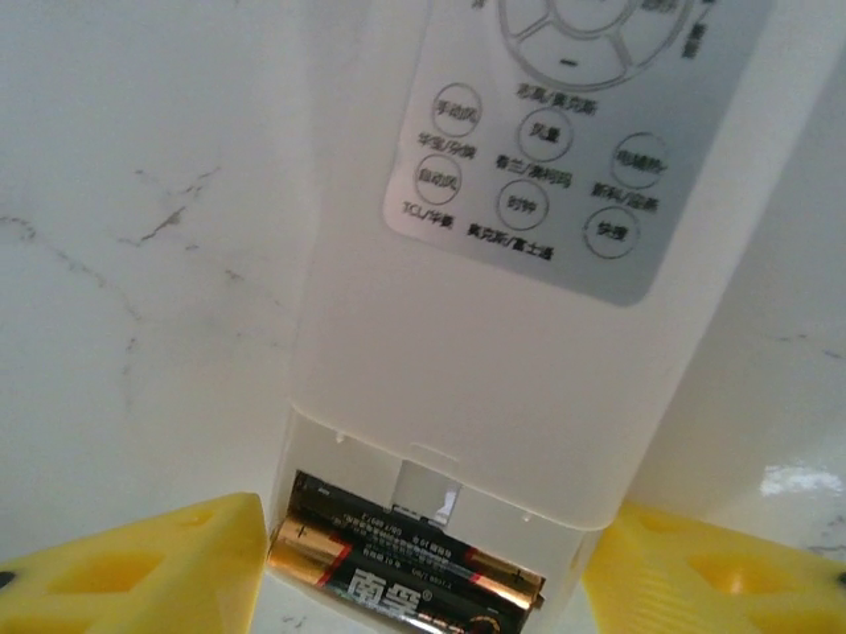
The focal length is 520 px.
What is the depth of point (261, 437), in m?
0.11
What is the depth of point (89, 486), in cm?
12.5
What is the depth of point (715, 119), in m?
0.06
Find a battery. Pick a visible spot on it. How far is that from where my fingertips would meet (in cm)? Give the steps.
Where the fingertips would meet: pixel (426, 522), depth ~ 9.3 cm
Battery: pixel (353, 515), depth ~ 8.5 cm
Forward = object depth - fingertip depth = 8.5 - 9.3 = -0.8 cm
Right of the fingertips ~ -1.2 cm
Down from the fingertips ~ -0.4 cm
Distance = sqrt(forward**2 + right**2 + down**2) = sqrt((-0.8)**2 + (-1.2)**2 + (-0.4)**2) = 1.5 cm
